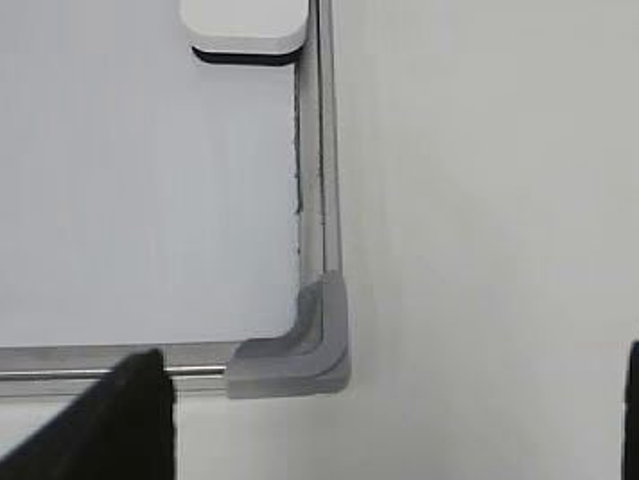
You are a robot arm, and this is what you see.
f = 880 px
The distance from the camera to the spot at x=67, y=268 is thirty-eight centimetres.
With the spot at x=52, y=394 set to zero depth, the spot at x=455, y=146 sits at seven centimetres.
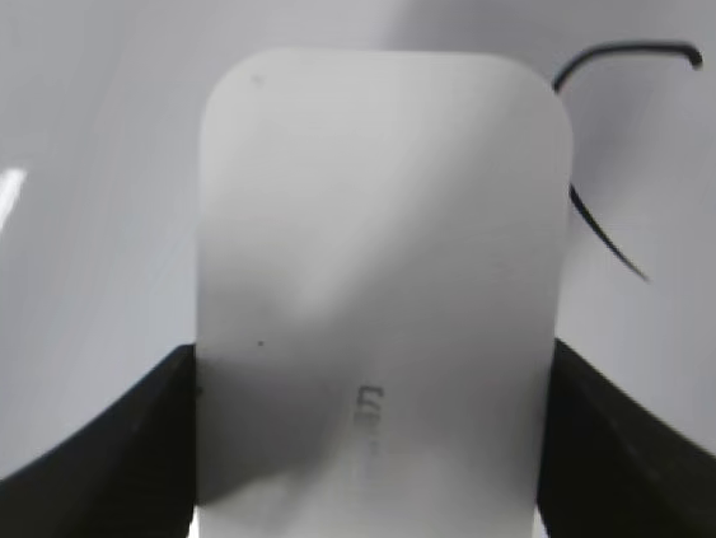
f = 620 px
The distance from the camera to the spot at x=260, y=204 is ten centimetres.
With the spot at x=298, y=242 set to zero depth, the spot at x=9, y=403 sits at eighteen centimetres.
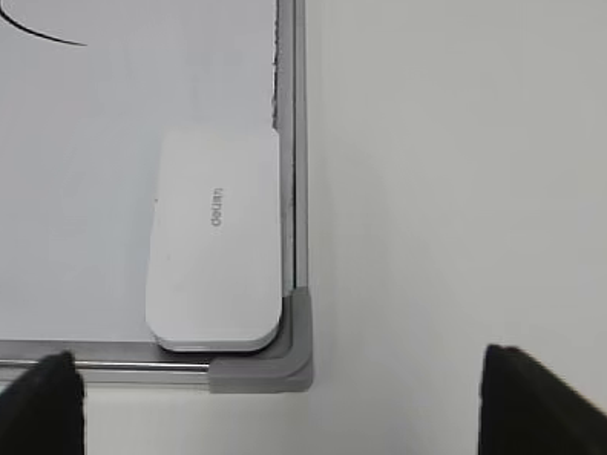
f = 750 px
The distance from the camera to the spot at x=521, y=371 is eleven centimetres.
